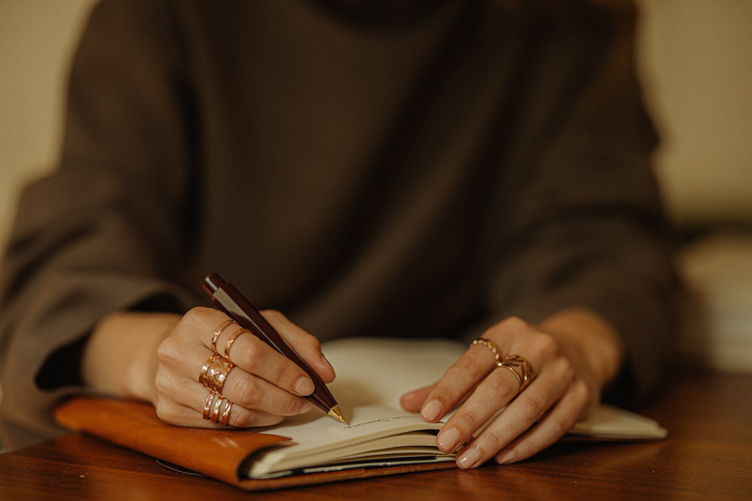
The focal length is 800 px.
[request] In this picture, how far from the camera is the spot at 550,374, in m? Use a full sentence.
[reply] Along the camera's viewing axis, the spot at 550,374 is 0.435 m out.
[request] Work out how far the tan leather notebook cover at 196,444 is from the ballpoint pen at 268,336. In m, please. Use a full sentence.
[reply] A straight line from the tan leather notebook cover at 196,444 to the ballpoint pen at 268,336 would be 0.060 m long.
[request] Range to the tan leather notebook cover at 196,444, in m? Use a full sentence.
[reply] From the viewpoint of this photo, the tan leather notebook cover at 196,444 is 0.371 m away.
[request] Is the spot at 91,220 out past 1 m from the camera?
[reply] No
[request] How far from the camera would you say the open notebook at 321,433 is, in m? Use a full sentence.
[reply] Looking through the camera, the open notebook at 321,433 is about 0.378 m away.
